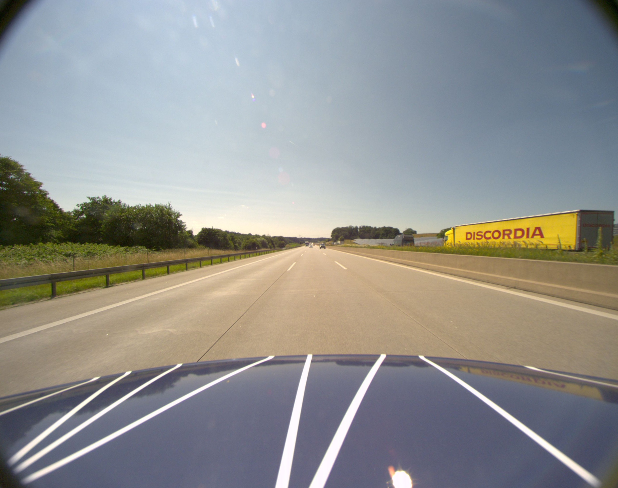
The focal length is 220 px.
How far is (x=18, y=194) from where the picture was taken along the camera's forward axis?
80.5 feet

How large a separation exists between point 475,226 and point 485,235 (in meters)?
1.82

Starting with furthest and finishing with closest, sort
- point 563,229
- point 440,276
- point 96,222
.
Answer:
point 96,222
point 563,229
point 440,276

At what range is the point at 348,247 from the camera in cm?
3851

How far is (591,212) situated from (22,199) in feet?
176

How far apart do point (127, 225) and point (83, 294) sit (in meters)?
30.3

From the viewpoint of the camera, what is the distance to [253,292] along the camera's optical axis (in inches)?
311

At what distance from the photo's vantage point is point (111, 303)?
6824 mm

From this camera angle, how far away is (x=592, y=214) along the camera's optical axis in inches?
603

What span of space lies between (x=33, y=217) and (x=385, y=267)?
121 ft

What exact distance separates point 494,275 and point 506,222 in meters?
20.2

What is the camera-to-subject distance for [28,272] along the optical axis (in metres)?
10.7

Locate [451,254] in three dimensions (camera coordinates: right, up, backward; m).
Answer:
(6.76, -0.36, -10.36)

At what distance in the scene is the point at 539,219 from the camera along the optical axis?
18846 mm

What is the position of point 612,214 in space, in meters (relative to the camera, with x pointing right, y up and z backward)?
(19.93, 2.14, -14.32)

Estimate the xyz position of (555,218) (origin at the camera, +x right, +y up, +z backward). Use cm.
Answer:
(1990, 224, -1760)

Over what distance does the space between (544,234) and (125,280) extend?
30.5 meters

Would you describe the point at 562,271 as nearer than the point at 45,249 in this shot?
Yes

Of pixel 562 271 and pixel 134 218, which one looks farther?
pixel 134 218

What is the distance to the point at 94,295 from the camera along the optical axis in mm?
8081

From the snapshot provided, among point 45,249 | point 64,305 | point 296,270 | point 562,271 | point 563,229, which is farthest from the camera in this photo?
point 45,249

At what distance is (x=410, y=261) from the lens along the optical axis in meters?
13.8

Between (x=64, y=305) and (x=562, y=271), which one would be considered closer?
(x=562, y=271)
